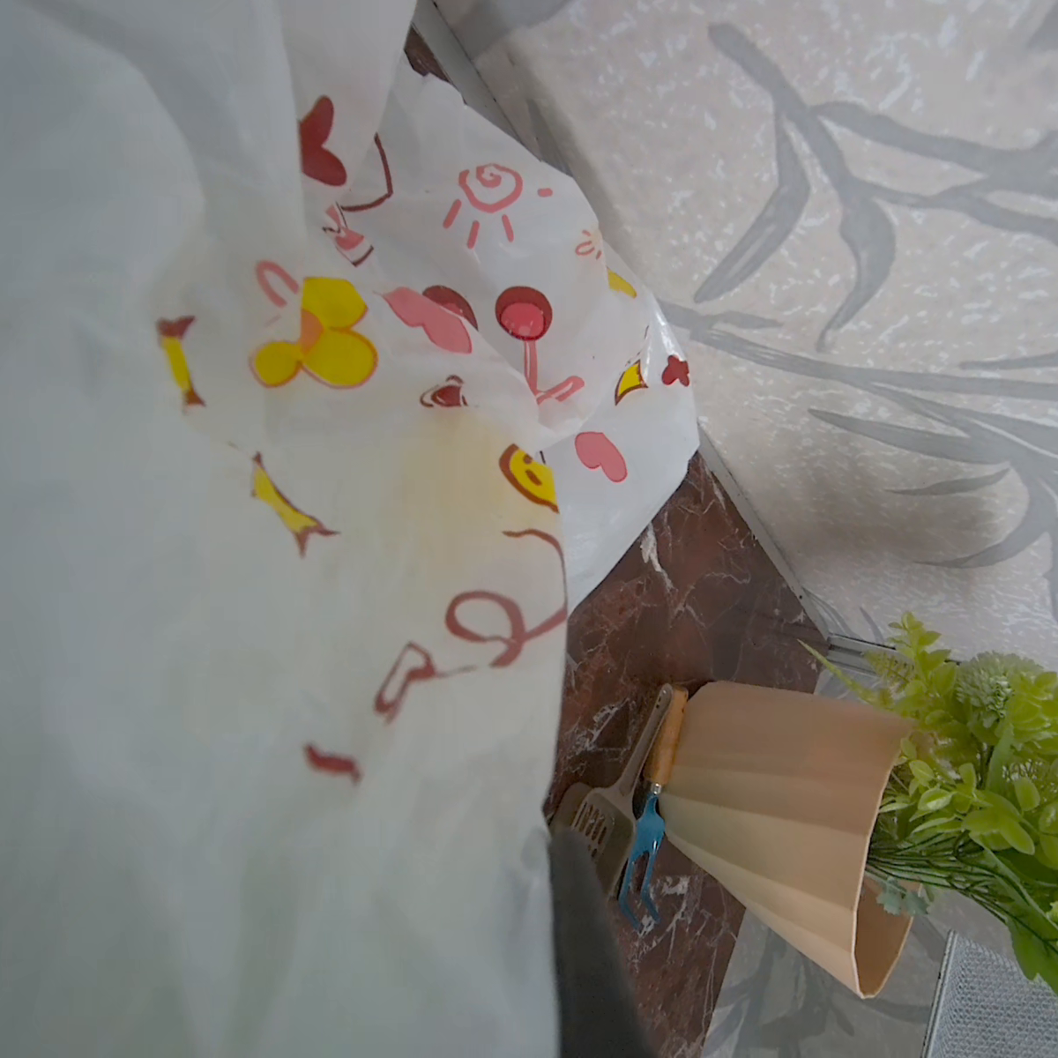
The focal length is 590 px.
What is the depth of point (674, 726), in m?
0.520
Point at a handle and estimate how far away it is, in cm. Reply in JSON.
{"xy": [663, 758], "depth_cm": 51.8}
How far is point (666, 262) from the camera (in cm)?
42.4
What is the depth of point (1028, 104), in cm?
26.0
